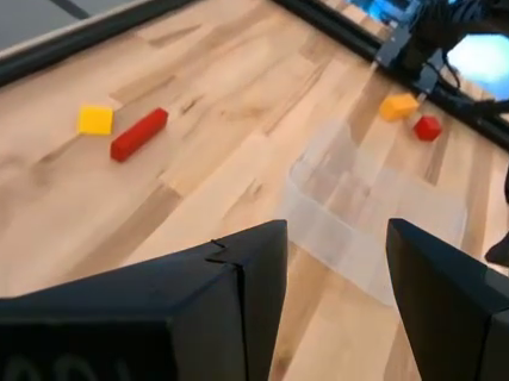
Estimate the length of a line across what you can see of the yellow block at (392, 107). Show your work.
True size ≈ 6.5 cm
Edge pixels: (379, 109), (417, 105)
Size in the image = √((417 − 379)² + (109 − 105)²) = 38 px
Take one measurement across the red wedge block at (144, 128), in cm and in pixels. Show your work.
True size ≈ 7.8 cm
Edge pixels: (111, 156), (165, 111)
Size in the image = √((165 − 111)² + (156 − 111)²) = 70 px
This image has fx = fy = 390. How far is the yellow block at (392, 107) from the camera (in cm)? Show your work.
Distance from the camera = focal length × true size / size in the image = 390 × 6.5 / 38 = 66.7 cm
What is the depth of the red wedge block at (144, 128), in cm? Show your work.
Distance from the camera = focal length × true size / size in the image = 390 × 7.8 / 70 = 43.5 cm
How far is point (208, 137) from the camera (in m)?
0.47
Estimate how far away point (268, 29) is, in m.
0.68
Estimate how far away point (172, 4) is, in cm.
59.7
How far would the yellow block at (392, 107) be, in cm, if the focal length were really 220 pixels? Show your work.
Distance from the camera = focal length × true size / size in the image = 220 × 6.5 / 38 = 37.6 cm
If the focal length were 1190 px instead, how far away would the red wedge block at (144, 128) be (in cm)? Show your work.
Distance from the camera = focal length × true size / size in the image = 1190 × 7.8 / 70 = 132.6 cm
